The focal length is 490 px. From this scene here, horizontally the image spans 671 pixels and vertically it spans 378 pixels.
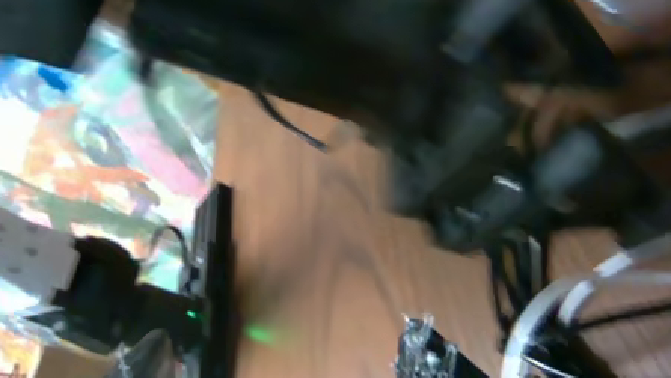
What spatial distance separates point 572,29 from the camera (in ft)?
0.719

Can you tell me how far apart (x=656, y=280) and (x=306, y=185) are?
0.300m

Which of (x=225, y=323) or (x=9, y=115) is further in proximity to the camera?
(x=9, y=115)

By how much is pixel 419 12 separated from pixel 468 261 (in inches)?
5.90

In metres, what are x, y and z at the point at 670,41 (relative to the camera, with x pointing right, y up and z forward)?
(0.144, 0.064, 0.233)

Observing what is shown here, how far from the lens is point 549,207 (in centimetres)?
15.6

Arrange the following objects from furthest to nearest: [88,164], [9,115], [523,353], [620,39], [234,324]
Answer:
1. [88,164]
2. [9,115]
3. [234,324]
4. [620,39]
5. [523,353]

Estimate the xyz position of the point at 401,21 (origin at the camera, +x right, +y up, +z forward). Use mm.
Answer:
(21, 53, 160)

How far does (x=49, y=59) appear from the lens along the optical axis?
140 millimetres

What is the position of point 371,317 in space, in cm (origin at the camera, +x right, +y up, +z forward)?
(2.2, -8.1, 31.2)

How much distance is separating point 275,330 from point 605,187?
30.0 cm

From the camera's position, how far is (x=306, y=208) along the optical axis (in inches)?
17.27

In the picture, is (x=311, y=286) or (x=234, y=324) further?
(x=234, y=324)

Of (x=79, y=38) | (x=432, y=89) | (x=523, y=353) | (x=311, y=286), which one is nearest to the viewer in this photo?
(x=79, y=38)

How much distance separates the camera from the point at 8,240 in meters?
0.344

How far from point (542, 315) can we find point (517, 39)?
4.78 inches

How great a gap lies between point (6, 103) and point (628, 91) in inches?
41.06

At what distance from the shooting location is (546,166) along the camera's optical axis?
0.516 feet

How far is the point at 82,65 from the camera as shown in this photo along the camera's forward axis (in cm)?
14.6

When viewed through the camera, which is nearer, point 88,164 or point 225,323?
point 225,323

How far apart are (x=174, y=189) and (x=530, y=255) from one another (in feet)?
3.183

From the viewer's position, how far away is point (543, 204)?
0.516ft

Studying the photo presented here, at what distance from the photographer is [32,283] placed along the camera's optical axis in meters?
0.350
